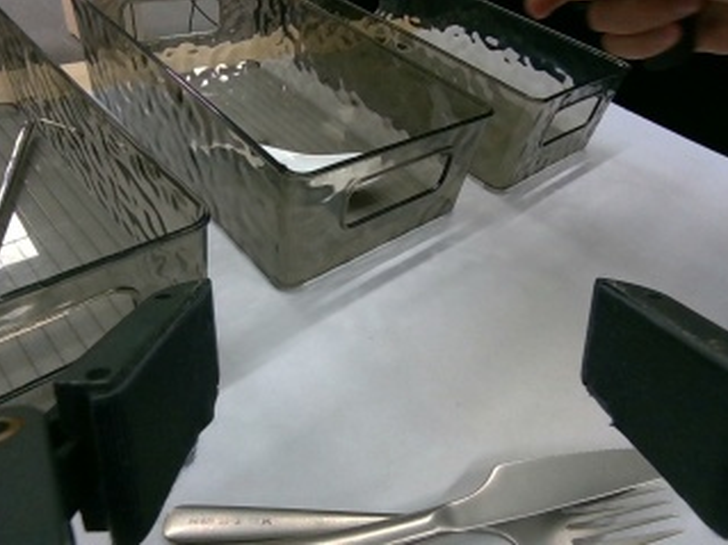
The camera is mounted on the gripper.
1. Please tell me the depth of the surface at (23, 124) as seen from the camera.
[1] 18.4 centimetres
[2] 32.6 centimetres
2
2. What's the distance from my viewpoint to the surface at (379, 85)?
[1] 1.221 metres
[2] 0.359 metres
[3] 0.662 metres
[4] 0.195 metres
2
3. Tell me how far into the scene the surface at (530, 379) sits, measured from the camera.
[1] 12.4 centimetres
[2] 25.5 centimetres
2
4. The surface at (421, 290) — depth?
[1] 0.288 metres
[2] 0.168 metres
1
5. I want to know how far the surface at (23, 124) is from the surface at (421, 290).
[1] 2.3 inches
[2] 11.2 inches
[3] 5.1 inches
2
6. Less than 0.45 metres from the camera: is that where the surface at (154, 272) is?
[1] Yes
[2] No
1
